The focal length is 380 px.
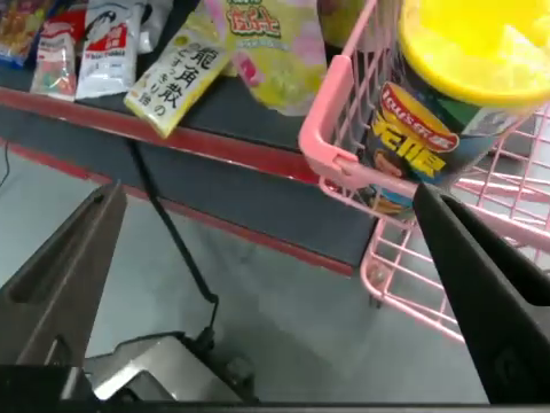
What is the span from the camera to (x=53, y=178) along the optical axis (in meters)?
1.250

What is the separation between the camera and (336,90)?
0.255m

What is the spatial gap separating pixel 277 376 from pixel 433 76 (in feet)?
2.964

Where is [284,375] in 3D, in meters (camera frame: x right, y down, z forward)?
(0.021, 0.407, 0.914)

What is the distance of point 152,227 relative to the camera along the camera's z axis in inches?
42.82

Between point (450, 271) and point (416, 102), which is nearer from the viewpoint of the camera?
point (450, 271)

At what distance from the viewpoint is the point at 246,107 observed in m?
0.537

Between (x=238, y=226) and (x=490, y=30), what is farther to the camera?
(x=238, y=226)

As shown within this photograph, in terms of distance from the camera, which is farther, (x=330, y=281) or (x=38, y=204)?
(x=38, y=204)

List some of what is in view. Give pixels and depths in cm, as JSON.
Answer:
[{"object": "yellow-lid can", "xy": [447, 115], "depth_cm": 15.5}]

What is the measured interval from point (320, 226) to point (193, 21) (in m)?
0.489

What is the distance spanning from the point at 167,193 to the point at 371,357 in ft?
2.124

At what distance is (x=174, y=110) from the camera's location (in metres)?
0.541

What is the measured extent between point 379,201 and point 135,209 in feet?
3.191

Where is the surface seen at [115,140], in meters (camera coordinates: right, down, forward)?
(-0.495, -0.204, 1.122)

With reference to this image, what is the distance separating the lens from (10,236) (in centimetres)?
126.4

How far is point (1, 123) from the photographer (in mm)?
1319

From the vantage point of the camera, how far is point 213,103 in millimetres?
557
